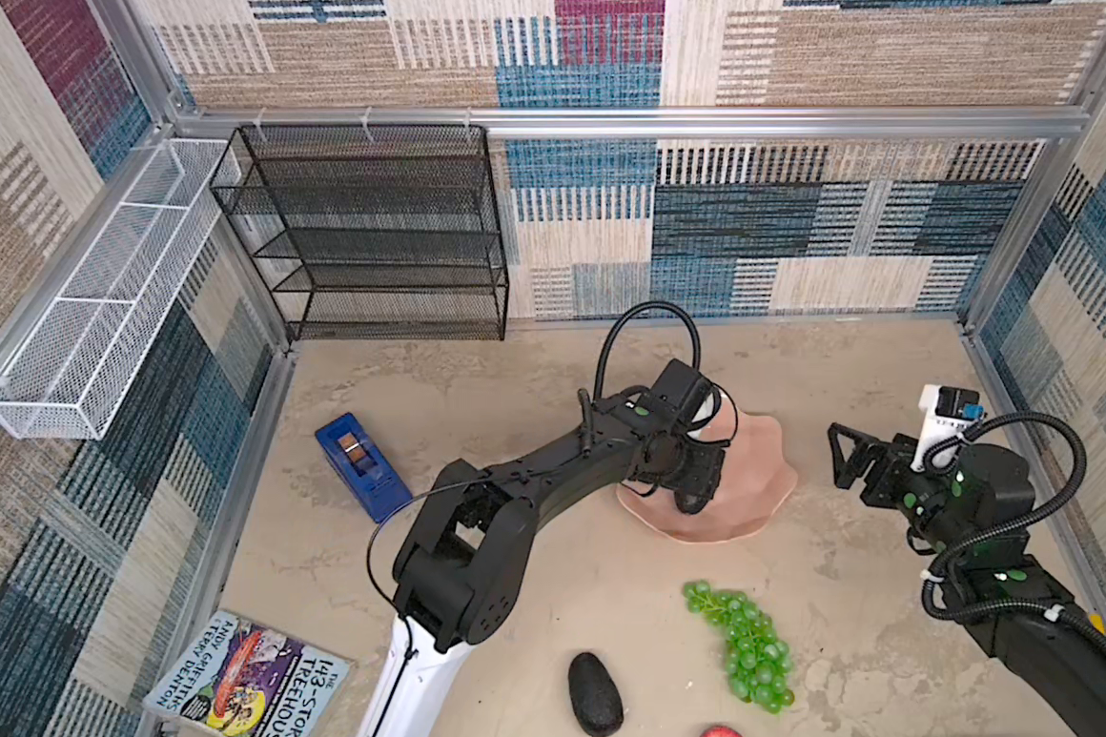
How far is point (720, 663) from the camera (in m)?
0.868
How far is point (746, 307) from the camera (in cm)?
126.0
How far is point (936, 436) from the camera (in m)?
0.738
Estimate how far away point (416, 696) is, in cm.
60.7
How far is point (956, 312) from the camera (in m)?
1.275
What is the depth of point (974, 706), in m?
0.843
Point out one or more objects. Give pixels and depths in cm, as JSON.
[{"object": "dark avocado", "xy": [596, 702], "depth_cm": 79.7}, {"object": "green grape bunch", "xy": [760, 665], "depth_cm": 83.3}, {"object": "blue tape dispenser", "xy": [345, 443], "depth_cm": 99.3}]
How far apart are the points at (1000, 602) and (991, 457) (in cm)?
13.0
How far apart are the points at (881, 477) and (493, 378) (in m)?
0.637
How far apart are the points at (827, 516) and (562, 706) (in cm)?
44.1
